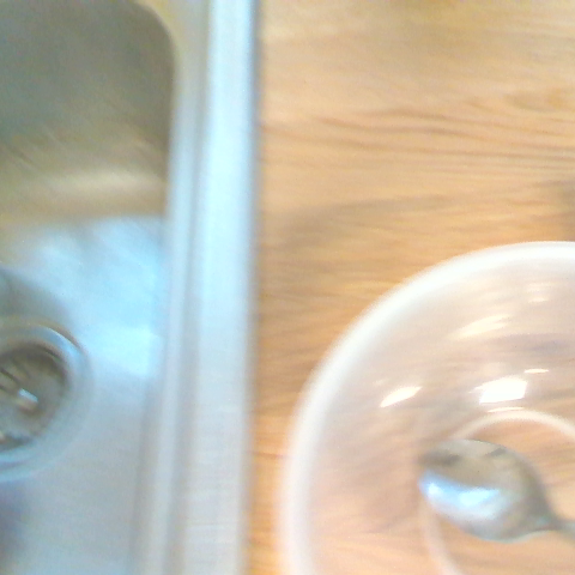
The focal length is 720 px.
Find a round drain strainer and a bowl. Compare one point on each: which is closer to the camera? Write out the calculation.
Round drain strainer: at (16, 392), depth ≈ 54.9 cm
Bowl: at (551, 350), depth ≈ 31.5 cm
Compare the depths: 31.5 < 54.9
Closer to the camera: bowl
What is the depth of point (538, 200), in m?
0.342
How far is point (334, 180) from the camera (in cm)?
35.8
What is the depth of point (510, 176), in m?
0.349
